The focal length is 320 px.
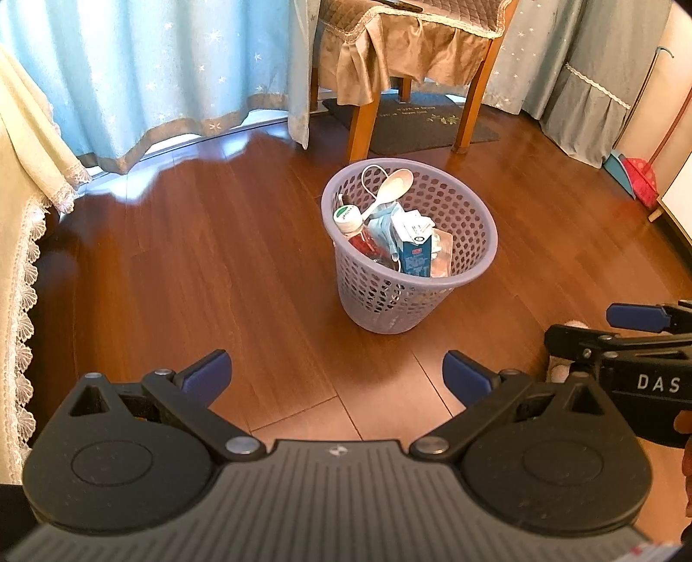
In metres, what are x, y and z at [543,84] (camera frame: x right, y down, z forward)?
(0.935, -0.897, 1.065)

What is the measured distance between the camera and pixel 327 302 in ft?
1.87

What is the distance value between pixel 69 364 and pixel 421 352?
0.65 meters

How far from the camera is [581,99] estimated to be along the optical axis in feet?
3.05

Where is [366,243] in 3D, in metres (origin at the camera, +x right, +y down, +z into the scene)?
(0.034, -0.047, 0.419)

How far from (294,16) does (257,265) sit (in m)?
0.54

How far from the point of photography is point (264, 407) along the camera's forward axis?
0.45m

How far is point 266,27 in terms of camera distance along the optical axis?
0.63 metres

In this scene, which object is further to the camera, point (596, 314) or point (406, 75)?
point (596, 314)

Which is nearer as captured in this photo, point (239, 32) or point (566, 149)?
point (239, 32)

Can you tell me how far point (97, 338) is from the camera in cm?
46.6

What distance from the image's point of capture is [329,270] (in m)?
0.61

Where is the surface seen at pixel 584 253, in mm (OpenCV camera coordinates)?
(717, -75, 751)

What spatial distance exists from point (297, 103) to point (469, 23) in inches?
18.37

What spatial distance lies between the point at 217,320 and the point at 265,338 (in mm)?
92

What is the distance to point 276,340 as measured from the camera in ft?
1.70

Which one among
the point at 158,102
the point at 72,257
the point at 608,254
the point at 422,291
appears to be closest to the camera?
the point at 422,291

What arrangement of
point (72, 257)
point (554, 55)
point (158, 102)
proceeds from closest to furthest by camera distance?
1. point (72, 257)
2. point (158, 102)
3. point (554, 55)

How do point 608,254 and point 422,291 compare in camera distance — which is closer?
point 422,291

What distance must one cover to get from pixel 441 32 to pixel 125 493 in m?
0.79

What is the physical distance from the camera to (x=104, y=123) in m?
0.52

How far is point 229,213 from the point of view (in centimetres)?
66.2

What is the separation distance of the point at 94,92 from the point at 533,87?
65.18 inches
